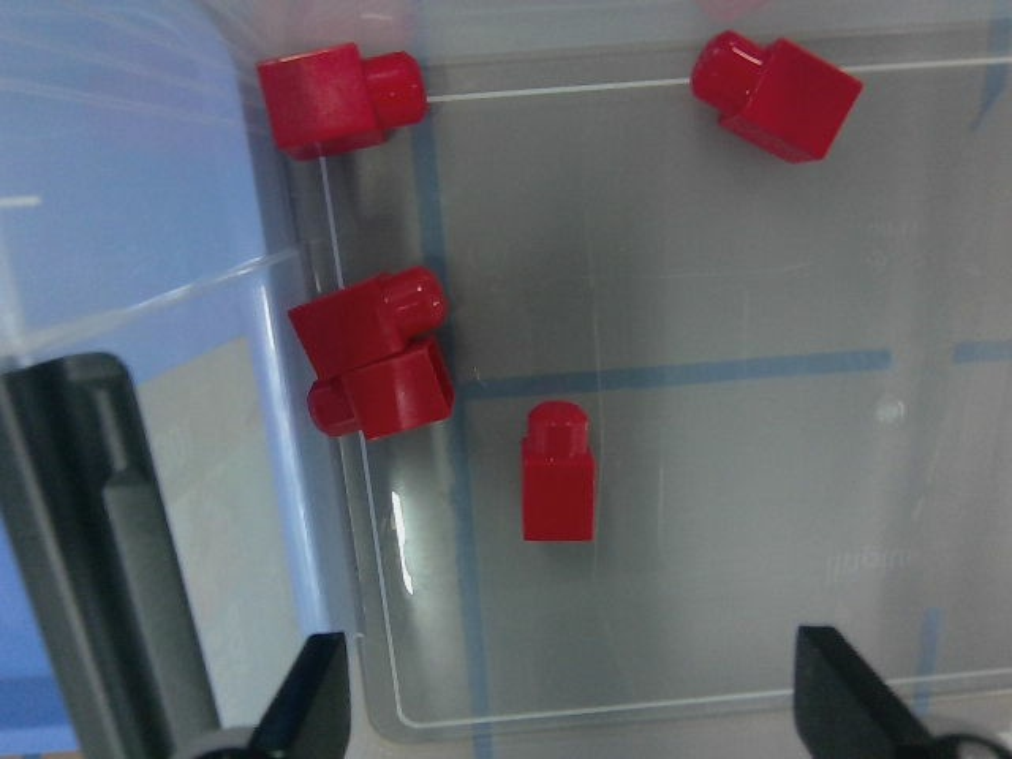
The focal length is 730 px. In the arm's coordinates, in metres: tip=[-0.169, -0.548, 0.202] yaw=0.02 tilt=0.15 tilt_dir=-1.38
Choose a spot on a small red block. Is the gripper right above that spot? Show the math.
Small red block: at (557, 454)
Going straight down, the gripper lands at: (526, 408)
Gap right in the picture ≈ 0.013 m
Gap up in the picture ≈ -0.017 m
Picture right, in the arm's axes = (cos(yaw), sin(yaw)) = (cos(0.02), sin(0.02)) = (1.000, 0.020)
Picture up, in the arm's axes = (-sin(yaw), cos(yaw)) = (-0.020, 1.000)
Move = gap right · picture right + gap up · picture up = 0.013 · (1.000, 0.020) + (-0.017) · (-0.020, 1.000) = (0.013, -0.017) m
Goal = tip + move = (-0.169, -0.548) + (0.013, -0.017) = (-0.156, -0.565) m
Distance to move = √(0.013² + (-0.017)²) = 0.021 m
Lined up (within 0.02 m)? 0.021 ≥ 0.02, so no
